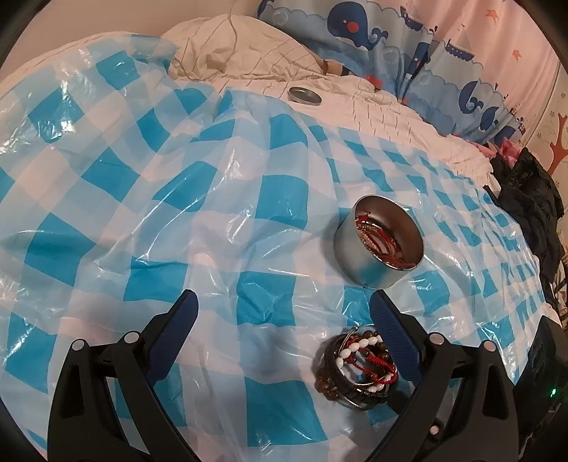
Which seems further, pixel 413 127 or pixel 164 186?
pixel 413 127

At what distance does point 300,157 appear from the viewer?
0.805 feet

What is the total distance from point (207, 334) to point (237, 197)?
13.0cm

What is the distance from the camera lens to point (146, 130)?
22.9cm

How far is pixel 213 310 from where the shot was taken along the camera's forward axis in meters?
0.170

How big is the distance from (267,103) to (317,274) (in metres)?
0.245

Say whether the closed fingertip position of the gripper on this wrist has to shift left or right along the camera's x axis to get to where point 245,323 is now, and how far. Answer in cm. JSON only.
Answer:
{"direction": "left", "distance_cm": 3.1}

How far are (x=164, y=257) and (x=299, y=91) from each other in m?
0.599

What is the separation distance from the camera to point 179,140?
270 millimetres

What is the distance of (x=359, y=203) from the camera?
230mm

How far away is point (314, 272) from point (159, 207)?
0.533ft

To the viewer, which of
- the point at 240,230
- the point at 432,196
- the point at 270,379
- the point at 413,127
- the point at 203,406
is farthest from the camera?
the point at 413,127

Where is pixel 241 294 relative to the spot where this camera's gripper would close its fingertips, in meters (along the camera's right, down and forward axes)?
(-0.037, 0.022, 0.059)

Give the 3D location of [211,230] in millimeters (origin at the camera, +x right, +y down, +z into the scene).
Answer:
(-64, -1, 193)

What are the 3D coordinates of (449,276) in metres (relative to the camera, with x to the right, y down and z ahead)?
(0.235, 0.063, 0.236)

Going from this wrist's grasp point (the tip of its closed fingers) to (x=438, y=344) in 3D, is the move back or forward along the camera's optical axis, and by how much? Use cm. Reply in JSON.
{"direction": "back", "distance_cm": 7.3}

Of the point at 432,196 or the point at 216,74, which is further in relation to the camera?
the point at 216,74

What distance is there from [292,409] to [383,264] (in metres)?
0.146

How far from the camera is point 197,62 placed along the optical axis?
0.432m

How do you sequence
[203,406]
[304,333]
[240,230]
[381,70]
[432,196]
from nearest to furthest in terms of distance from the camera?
[203,406]
[304,333]
[240,230]
[432,196]
[381,70]

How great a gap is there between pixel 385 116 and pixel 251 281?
711 mm

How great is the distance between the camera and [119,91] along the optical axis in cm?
17.1

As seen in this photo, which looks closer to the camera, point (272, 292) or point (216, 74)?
point (272, 292)

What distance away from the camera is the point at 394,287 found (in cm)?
22.4

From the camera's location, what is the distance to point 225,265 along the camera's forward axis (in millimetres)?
196

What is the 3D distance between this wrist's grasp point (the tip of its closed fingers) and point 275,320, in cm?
6.4

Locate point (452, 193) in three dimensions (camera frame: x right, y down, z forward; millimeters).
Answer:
(422, -95, 416)
